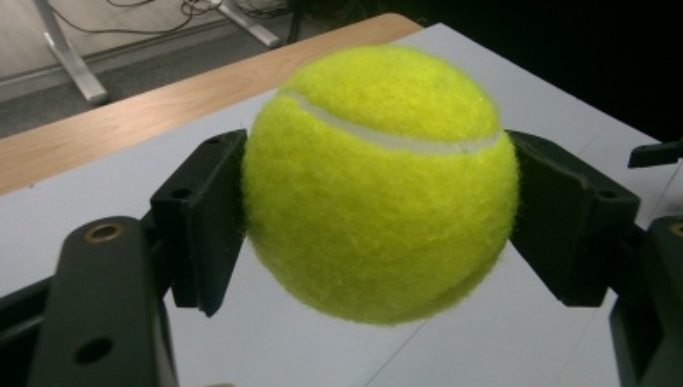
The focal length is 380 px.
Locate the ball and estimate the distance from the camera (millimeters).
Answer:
[381,183], 75 millimeters

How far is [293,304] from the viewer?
0.279 m

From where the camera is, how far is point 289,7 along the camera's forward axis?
2.079 meters

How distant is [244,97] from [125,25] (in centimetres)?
174.8

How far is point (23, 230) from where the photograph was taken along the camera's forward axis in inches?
11.54

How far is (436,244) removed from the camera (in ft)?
0.259

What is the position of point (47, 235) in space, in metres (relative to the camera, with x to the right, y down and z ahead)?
(-0.227, 0.033, 0.292)

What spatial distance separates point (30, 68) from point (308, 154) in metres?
1.945

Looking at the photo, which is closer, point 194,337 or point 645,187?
point 194,337

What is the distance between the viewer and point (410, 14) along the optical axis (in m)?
1.530

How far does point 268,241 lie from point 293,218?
11mm

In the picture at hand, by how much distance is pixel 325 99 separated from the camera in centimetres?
8.1

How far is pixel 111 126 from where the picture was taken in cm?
40.7

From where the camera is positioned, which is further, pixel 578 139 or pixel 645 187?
pixel 578 139

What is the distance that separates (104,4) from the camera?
1.887 meters

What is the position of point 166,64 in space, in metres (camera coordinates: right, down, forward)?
(-0.757, -0.559, 1.628)

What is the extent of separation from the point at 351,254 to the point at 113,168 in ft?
1.112

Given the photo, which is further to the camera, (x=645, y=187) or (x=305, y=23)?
(x=305, y=23)
